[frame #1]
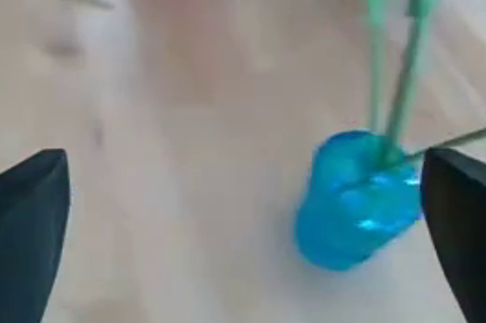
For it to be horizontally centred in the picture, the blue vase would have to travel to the left.
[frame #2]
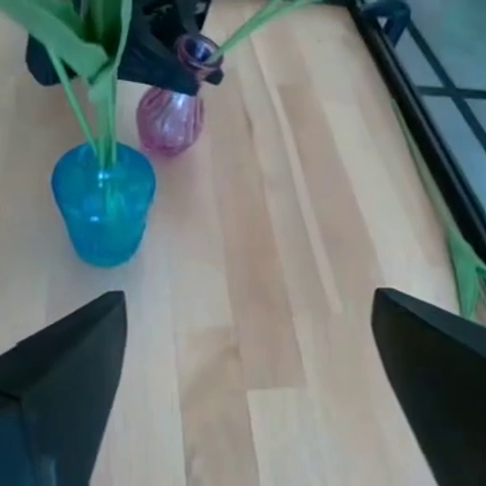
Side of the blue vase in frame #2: left.
